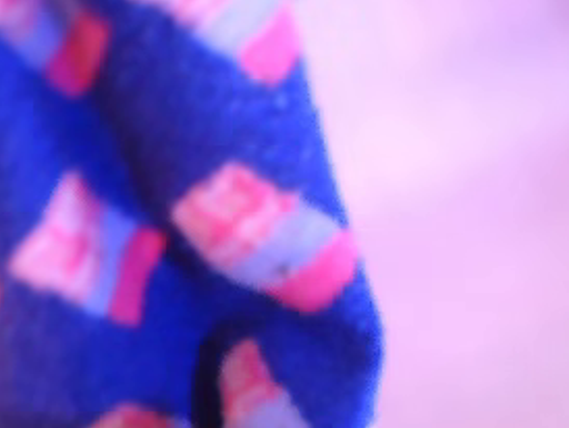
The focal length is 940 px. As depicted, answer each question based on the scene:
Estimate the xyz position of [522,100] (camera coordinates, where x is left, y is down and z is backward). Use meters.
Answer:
(-0.038, -0.018, -0.154)

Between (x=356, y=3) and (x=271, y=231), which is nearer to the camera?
(x=271, y=231)

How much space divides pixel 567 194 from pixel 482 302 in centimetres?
2.3

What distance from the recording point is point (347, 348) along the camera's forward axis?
12.0 centimetres

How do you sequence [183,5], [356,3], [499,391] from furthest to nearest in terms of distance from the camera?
[499,391] → [356,3] → [183,5]

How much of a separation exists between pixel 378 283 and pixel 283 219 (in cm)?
4.3

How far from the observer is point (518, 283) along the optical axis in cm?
16.3

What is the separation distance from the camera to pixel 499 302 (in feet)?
0.534

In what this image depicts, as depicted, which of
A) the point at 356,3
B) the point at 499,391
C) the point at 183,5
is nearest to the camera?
the point at 183,5

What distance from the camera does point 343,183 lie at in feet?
0.486

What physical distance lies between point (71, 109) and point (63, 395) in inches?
1.41

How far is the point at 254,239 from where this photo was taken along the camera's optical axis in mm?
116

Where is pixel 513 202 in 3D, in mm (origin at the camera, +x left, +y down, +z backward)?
(-38, -2, -159)

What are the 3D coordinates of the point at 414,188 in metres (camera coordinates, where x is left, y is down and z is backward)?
(-0.021, -0.004, -0.152)

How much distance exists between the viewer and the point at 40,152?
0.377ft

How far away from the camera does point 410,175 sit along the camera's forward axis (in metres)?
0.151

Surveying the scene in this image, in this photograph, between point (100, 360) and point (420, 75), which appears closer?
point (100, 360)

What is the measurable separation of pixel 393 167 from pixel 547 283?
3.7 cm

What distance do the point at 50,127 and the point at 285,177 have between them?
0.029m

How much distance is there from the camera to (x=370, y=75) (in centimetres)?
14.5

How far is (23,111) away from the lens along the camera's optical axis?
0.378 feet

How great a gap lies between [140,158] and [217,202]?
11 millimetres

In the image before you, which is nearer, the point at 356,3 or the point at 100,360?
the point at 100,360
